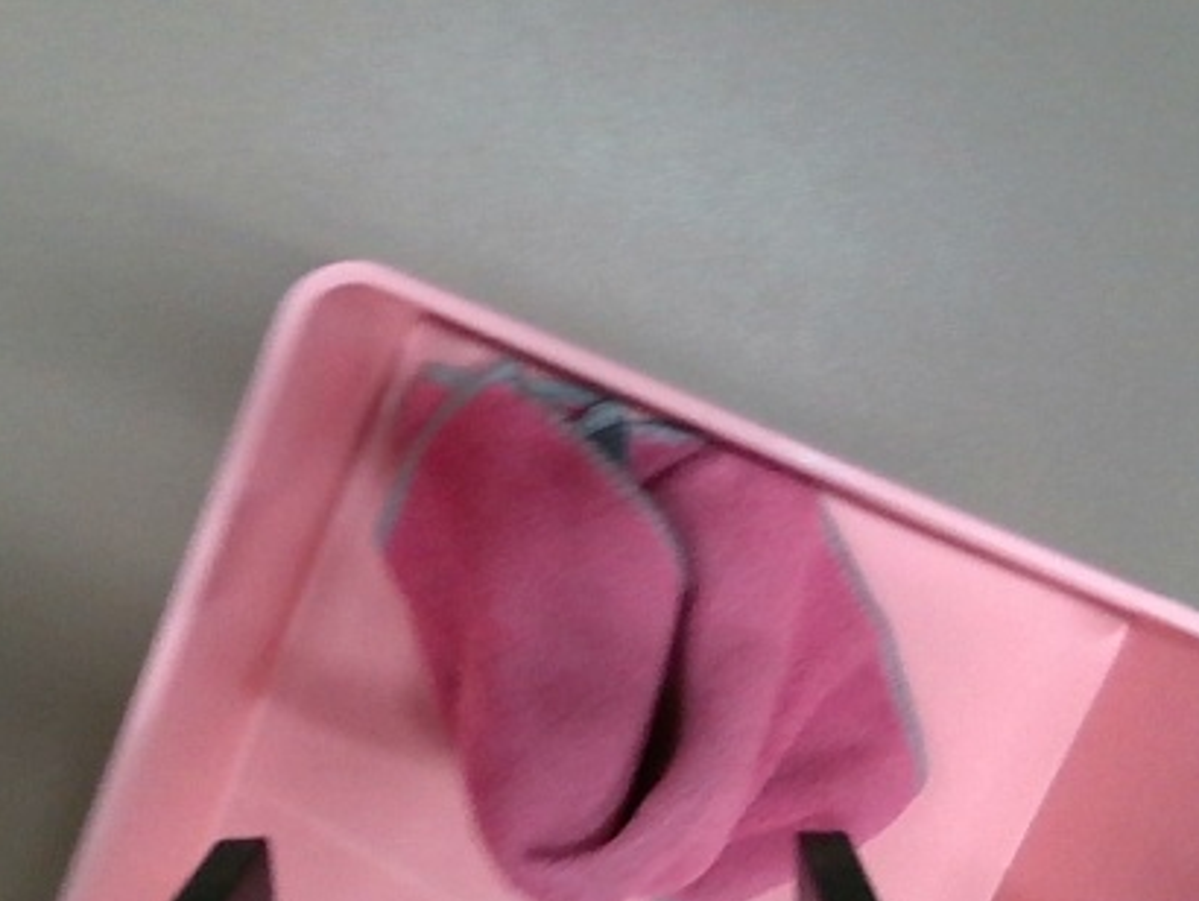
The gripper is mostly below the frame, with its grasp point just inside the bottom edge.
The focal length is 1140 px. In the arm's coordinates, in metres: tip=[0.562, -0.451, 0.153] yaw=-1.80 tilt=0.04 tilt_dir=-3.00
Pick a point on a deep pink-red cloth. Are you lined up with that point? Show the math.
Deep pink-red cloth: pixel (659, 656)
Spot straight below the gripper: (552, 671)
Offset right in the picture ≈ 0.024 m
Offset up in the picture ≈ -0.002 m
Picture right, in the arm's axes = (cos(yaw), sin(yaw)) = (cos(-1.80), sin(-1.80)) = (-0.227, -0.974)
Picture up, in the arm's axes = (-sin(yaw), cos(yaw)) = (0.974, -0.227)
Move = offset right · picture right + offset up · picture up = 0.024 · (-0.227, -0.974) + (-0.002) · (0.974, -0.227) = (-0.007, -0.023) m
Target = tip + move = (0.562, -0.451) + (-0.007, -0.023) = (0.555, -0.474) m
Distance to move = √((-0.007)² + (-0.023)²) = 0.024 m
Lined up (within 0.02 m)? 0.024 ≥ 0.02, so no
